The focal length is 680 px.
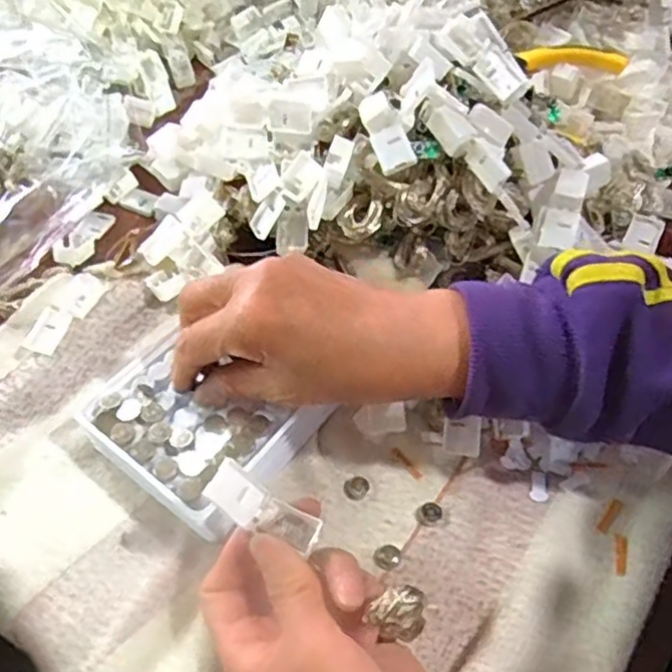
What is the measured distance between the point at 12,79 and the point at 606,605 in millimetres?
571

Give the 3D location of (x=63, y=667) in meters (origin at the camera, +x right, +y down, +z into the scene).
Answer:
(-0.121, 0.148, 0.303)

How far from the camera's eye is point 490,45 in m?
0.399

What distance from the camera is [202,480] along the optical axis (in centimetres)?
32.1

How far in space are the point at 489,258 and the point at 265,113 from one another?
16.2 cm

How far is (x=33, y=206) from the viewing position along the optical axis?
1.527 feet

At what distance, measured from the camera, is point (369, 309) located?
12.14 inches

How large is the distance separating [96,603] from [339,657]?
0.132 metres

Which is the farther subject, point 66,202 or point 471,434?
point 66,202

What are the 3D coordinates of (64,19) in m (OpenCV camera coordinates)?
(-0.232, -0.271, 0.583)

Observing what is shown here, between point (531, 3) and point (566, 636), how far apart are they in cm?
46.0

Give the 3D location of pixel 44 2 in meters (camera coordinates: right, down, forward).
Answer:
(-0.253, -0.290, 0.591)

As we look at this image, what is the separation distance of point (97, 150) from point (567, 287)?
368mm

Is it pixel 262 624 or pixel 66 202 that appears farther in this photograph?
pixel 66 202

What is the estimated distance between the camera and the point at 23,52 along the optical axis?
22.55 inches

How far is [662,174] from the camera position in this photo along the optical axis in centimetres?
48.4

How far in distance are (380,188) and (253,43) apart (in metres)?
0.265

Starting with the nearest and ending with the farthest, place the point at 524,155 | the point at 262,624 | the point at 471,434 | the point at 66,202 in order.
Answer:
the point at 262,624 → the point at 471,434 → the point at 524,155 → the point at 66,202

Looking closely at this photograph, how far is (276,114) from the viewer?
0.403 meters

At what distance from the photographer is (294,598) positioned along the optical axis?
0.268 meters

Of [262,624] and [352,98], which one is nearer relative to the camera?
[262,624]

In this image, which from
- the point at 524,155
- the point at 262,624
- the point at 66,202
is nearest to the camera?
the point at 262,624

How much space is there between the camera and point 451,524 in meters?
0.345
